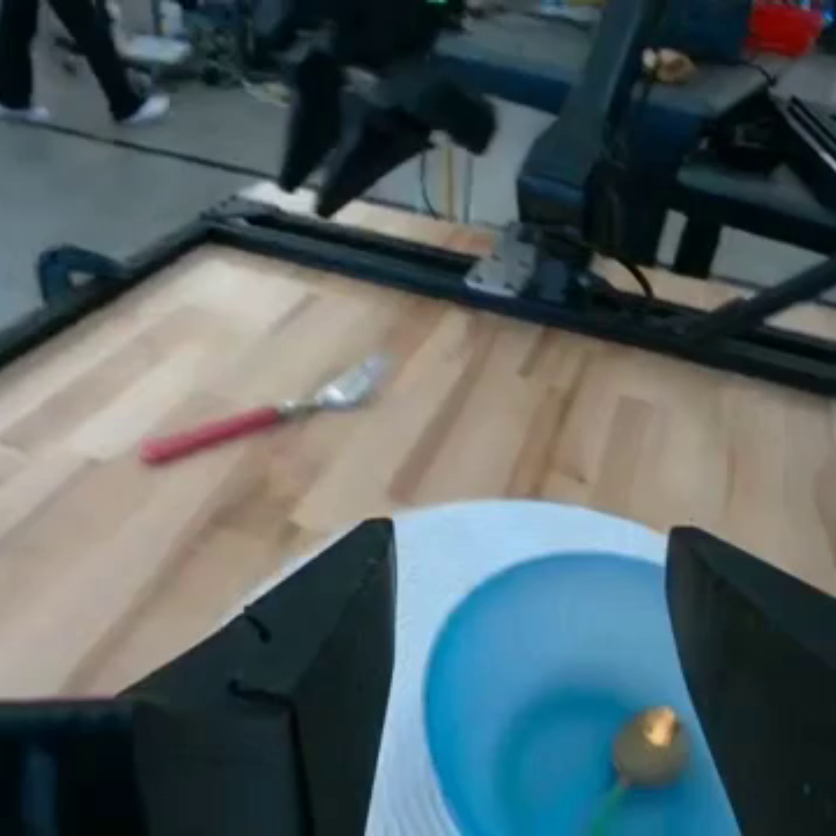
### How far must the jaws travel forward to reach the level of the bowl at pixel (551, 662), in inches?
Approx. 9.0 inches.

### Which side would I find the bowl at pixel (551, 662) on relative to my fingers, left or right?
Right, no doubt.

